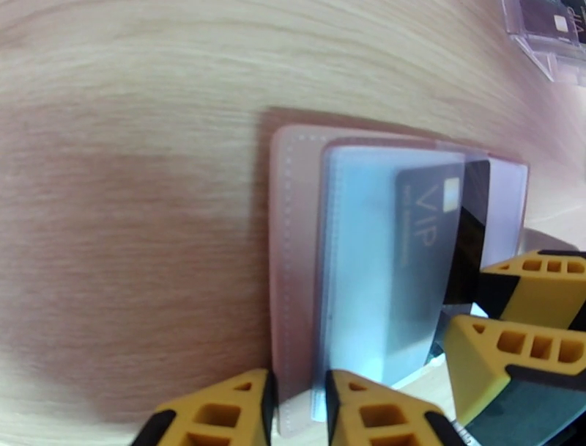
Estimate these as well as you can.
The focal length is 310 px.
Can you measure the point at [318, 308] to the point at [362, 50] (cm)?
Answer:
7.7 centimetres
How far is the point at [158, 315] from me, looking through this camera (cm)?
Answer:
7.2 centimetres
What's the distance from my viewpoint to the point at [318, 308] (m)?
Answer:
0.088 metres
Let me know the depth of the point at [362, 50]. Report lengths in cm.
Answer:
7.7 centimetres
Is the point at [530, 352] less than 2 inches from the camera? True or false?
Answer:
false
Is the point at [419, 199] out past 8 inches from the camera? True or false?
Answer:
false
